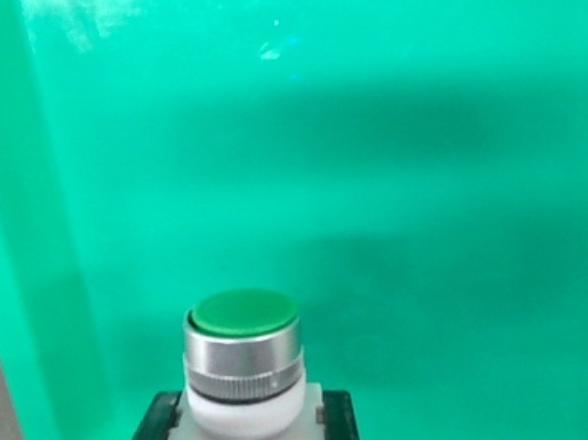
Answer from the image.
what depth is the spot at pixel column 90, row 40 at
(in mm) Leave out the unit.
201

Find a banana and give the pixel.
Banana not found.

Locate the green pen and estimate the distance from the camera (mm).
Green pen not visible.

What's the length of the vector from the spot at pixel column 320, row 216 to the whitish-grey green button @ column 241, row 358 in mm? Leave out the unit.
101

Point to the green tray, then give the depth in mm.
column 409, row 160, 213mm

